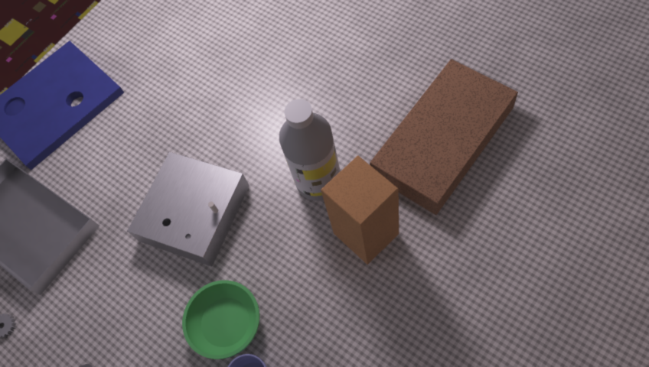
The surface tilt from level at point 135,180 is 0°.
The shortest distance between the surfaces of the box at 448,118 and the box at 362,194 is 1.5 inches.
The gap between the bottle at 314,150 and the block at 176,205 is 2.5 inches.
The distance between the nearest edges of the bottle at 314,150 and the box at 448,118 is 1.5 inches.
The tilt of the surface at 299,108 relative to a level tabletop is 0°.
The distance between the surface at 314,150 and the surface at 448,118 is 7.9 inches.
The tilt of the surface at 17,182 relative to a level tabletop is 0°.
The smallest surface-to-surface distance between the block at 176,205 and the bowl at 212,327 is 1.2 inches.
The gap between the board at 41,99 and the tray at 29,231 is 0.3 inches.
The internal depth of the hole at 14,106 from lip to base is 0.2 inches.
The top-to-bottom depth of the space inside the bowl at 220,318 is 0.8 inches.
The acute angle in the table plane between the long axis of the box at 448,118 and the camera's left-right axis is 53°.
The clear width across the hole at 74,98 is 1.1 inches.
